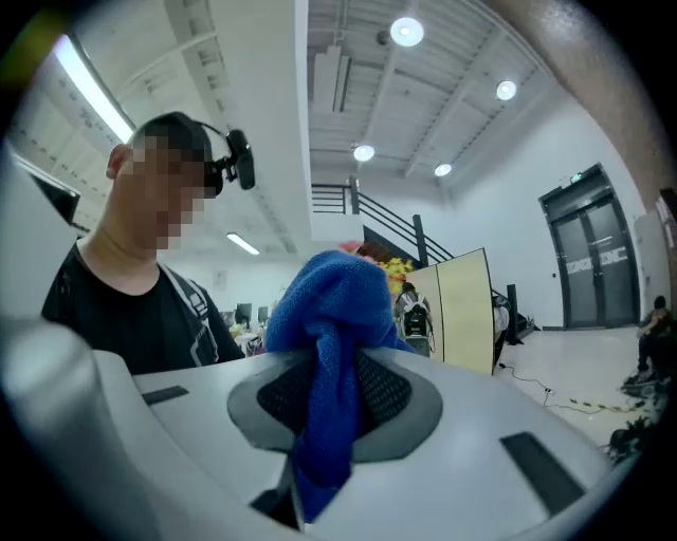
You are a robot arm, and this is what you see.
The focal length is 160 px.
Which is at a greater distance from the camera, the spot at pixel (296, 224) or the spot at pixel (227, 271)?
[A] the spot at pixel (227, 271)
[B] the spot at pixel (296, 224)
A
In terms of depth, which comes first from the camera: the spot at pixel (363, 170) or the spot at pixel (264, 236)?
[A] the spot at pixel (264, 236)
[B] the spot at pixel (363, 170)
A
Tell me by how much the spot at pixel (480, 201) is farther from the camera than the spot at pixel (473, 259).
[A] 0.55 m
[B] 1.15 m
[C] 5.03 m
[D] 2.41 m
D
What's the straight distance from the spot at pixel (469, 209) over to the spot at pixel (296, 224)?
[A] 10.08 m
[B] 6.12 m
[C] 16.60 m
B
